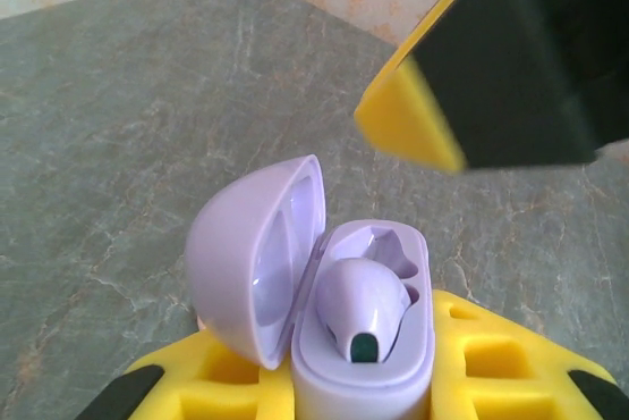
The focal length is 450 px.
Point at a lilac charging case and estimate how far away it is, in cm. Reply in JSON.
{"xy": [273, 287], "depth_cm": 6.7}
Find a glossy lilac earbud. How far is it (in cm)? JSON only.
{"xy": [364, 300], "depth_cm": 5.9}
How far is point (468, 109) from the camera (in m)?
0.118
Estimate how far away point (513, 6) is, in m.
0.106
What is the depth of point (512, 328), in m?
0.071
